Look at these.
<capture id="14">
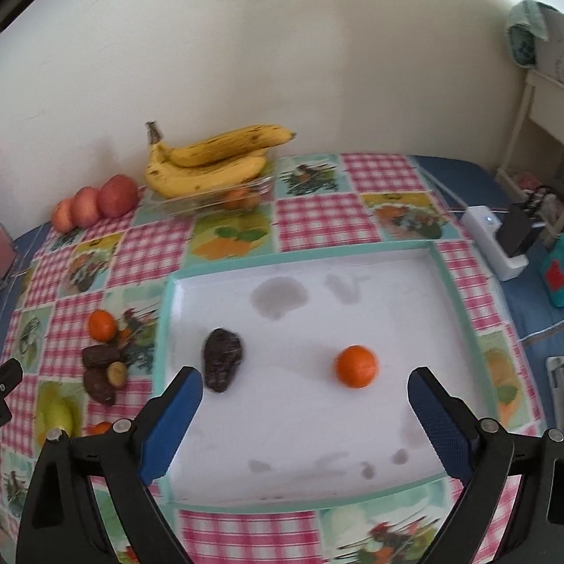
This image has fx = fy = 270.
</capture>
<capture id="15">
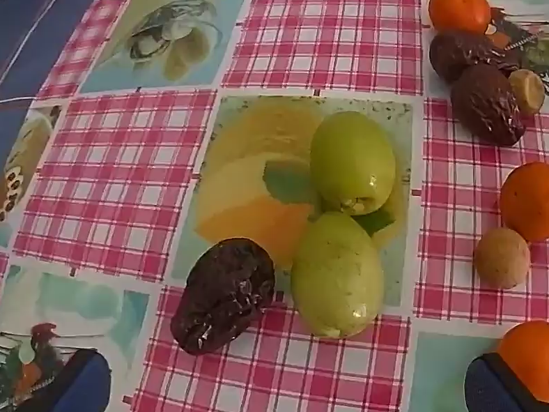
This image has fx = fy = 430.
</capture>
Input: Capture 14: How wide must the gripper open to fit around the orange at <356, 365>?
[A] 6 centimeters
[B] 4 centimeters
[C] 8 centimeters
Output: B
